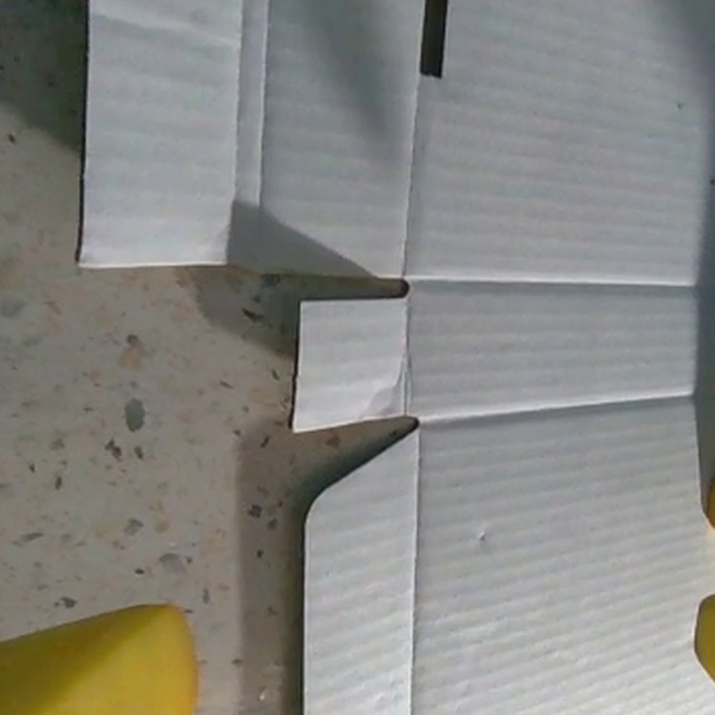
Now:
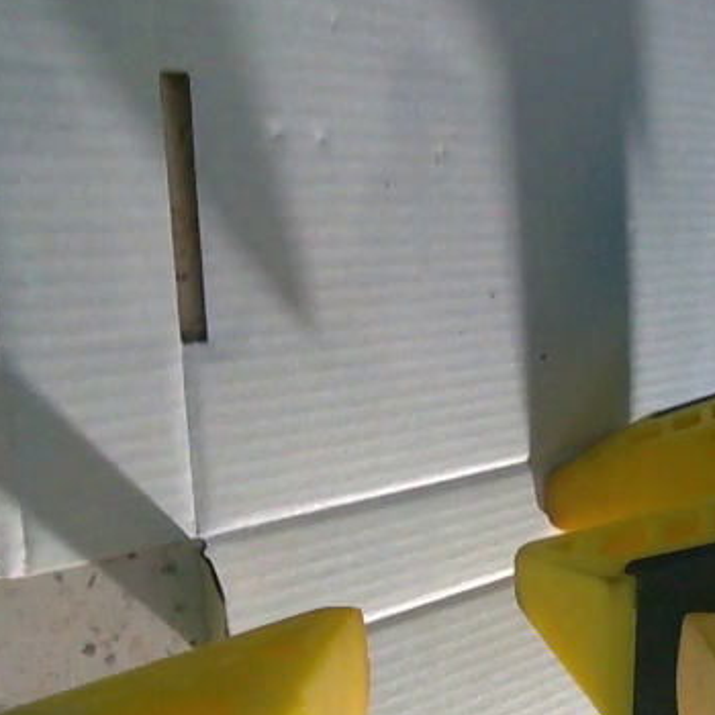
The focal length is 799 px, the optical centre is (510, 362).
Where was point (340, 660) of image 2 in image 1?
on the gripper
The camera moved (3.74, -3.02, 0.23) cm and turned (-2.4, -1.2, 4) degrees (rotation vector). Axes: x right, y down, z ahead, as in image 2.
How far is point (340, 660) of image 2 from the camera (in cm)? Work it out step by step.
Same point in image 1: it moves with the camera, so can't triangulate
Estimated depth ≈ 8.1 cm
